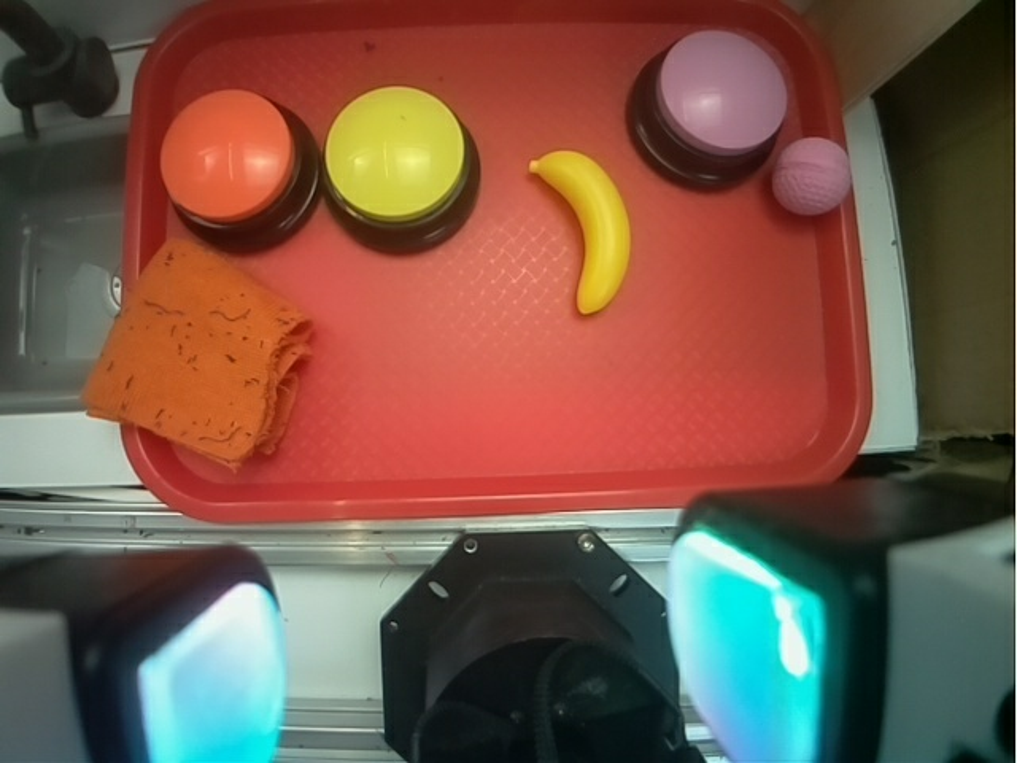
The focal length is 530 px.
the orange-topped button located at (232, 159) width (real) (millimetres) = 71
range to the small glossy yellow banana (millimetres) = 270
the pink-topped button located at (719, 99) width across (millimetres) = 70
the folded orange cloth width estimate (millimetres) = 98
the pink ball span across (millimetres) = 39
